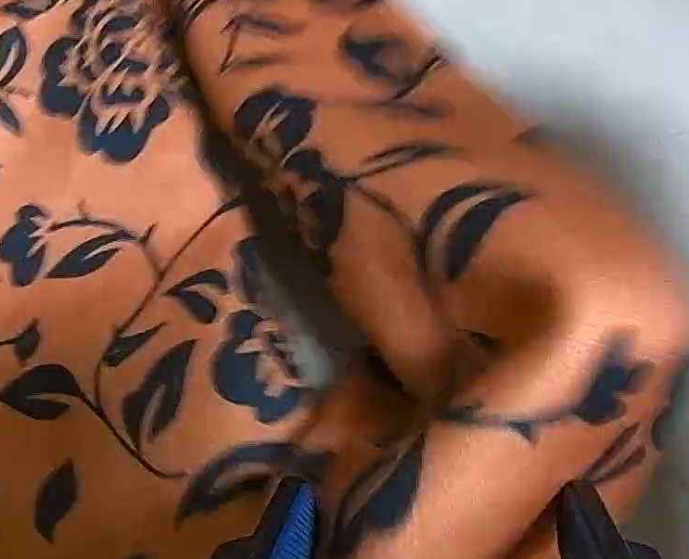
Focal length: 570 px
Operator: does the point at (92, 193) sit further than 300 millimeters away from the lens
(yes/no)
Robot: No
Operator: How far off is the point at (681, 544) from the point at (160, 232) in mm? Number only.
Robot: 232
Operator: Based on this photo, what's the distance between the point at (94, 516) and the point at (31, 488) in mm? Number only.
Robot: 22
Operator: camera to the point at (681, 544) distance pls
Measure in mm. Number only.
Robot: 186
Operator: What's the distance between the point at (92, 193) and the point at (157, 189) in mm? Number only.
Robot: 23
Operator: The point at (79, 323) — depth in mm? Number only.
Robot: 166
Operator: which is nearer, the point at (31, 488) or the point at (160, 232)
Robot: point at (31, 488)
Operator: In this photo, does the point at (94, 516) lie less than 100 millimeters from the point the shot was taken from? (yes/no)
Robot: No
